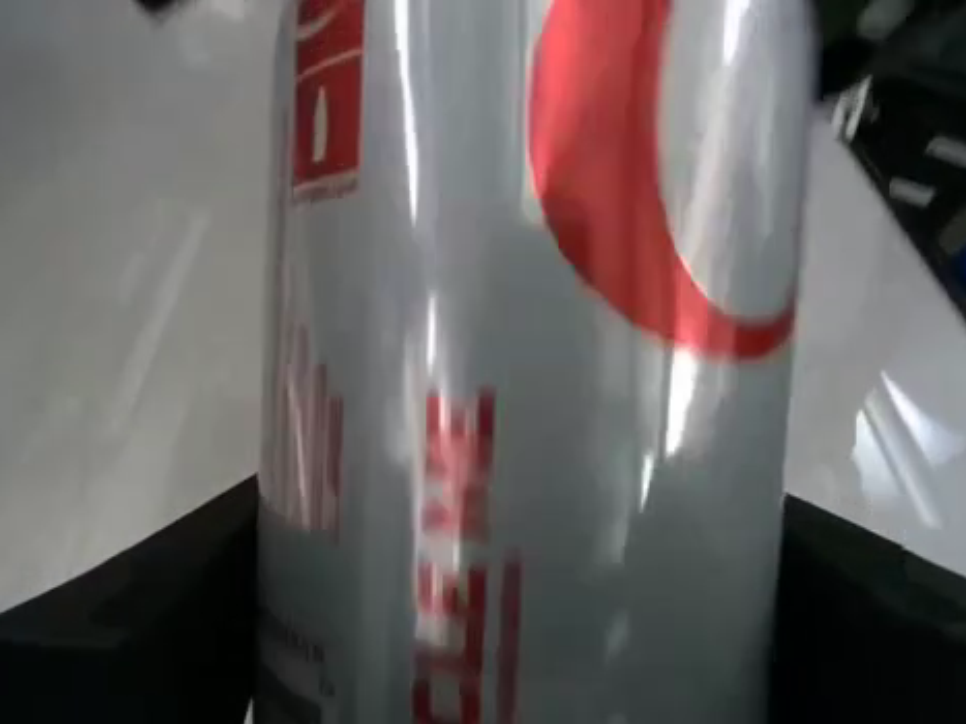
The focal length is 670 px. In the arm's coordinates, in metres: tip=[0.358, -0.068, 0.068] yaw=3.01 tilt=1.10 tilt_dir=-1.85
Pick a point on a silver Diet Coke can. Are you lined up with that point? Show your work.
Silver Diet Coke can: at (536, 224)
Where the gripper would land if lowered vertically: (477, 495)
Error right in the picture ≈ -0.015 m (measured parallel to the ground, though from here the point appears right of the landing spot)
Error up in the picture ≈ -0.009 m (measured parallel to the ground, though from here the point appears above the landing spot)
Picture right, in the arm's axes = (cos(yaw), sin(yaw)) = (cos(3.01), sin(3.01)) = (-0.991, 0.131)
Picture up, in the arm's axes = (-sin(yaw), cos(yaw)) = (-0.131, -0.991)
Move = error right · picture right + error up · picture up = -0.015 · (-0.991, 0.131) + (-0.009) · (-0.131, -0.991) = (0.016, 0.007) m
Target = tip + move = (0.358, -0.068) + (0.016, 0.007) = (0.374, -0.061) m
Distance to move = √(0.016² + 0.007²) = 0.017 m
Lined up (within 0.02 m)? 0.017 < 0.02, so yes
